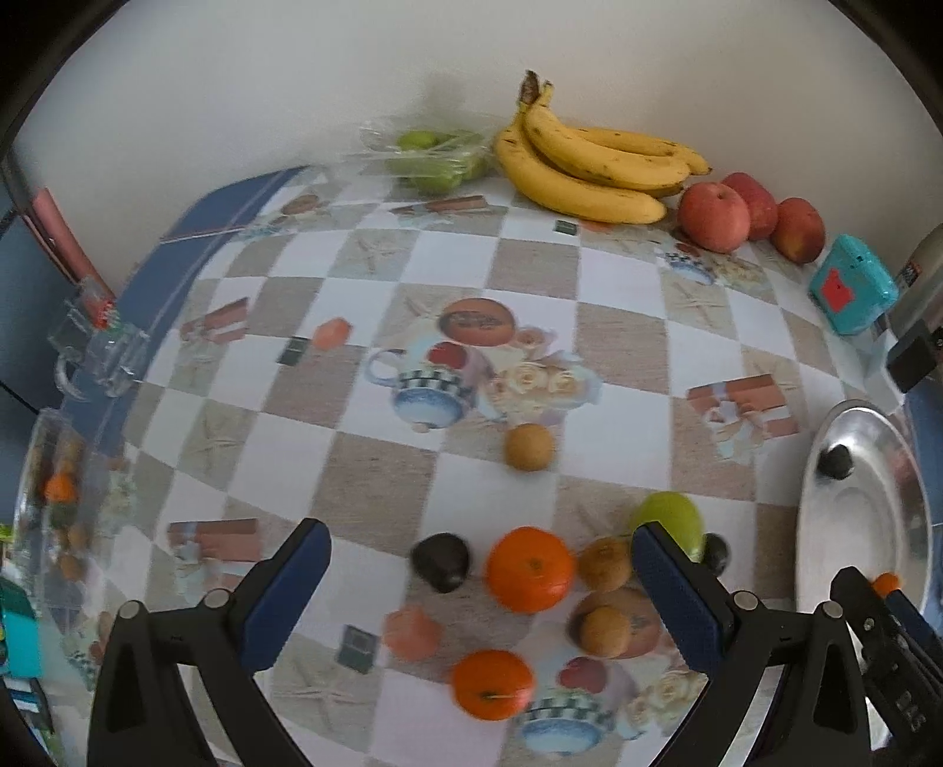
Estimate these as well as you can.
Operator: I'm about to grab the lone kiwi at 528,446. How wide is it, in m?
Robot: Approximately 0.027 metres.
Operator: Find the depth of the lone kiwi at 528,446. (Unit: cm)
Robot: Roughly 18.0 centimetres from the viewpoint.
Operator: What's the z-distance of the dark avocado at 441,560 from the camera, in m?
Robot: Looks like 0.156 metres.
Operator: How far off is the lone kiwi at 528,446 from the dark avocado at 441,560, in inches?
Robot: About 2.8 inches, straight-line.
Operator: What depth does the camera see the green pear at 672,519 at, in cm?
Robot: It's about 14.6 centimetres away.
